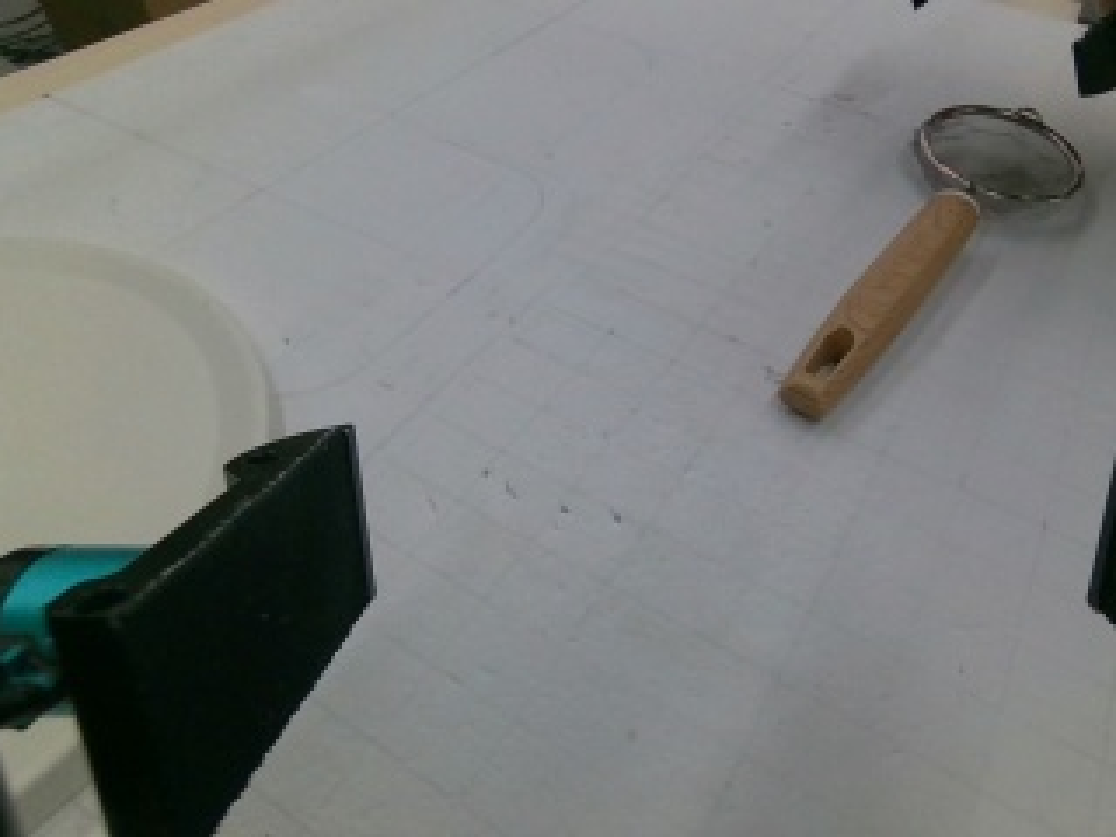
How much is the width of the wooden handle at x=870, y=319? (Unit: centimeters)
The wooden handle at x=870, y=319: about 2.1 centimeters.

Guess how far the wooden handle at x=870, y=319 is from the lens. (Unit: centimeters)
About 24.3 centimeters.

